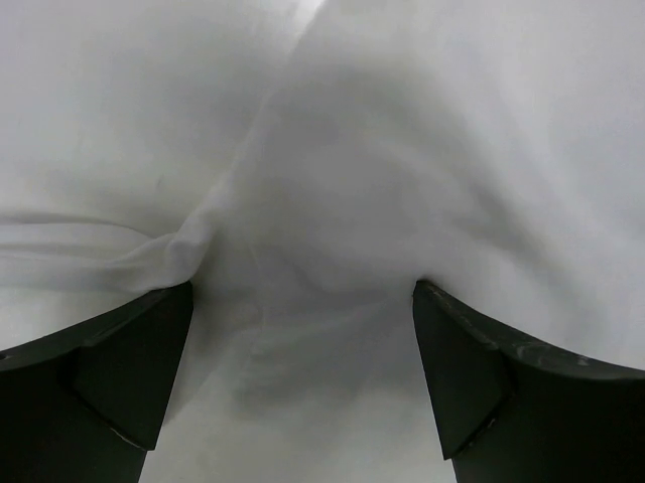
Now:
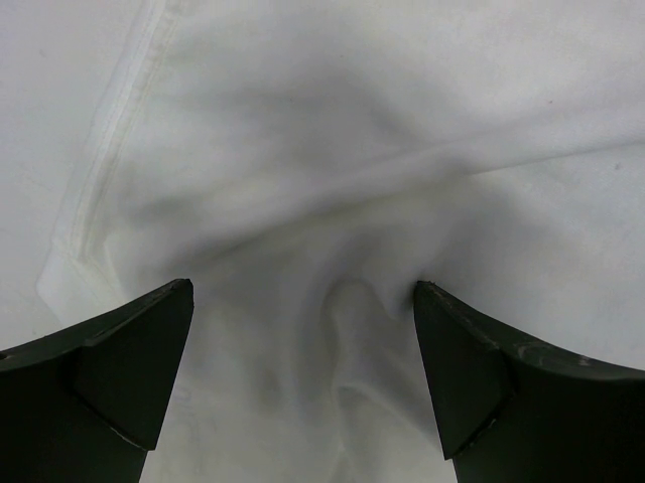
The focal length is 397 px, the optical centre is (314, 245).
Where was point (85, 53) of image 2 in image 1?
out of view
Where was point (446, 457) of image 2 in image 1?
on the gripper
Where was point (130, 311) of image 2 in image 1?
on the gripper
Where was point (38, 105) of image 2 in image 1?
out of view
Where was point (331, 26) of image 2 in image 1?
out of view
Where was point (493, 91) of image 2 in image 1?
[115, 173]
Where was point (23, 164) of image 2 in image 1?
out of view
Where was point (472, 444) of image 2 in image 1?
on the gripper
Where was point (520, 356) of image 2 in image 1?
on the gripper
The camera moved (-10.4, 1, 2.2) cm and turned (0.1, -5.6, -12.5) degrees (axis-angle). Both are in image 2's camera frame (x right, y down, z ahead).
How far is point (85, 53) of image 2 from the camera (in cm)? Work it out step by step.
Match in image 1: out of view, so can't triangulate
Depth ~ 14.5 cm
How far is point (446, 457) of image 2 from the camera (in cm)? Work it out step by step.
Match in image 1: it moves with the camera, so can't triangulate
Depth ~ 11.3 cm
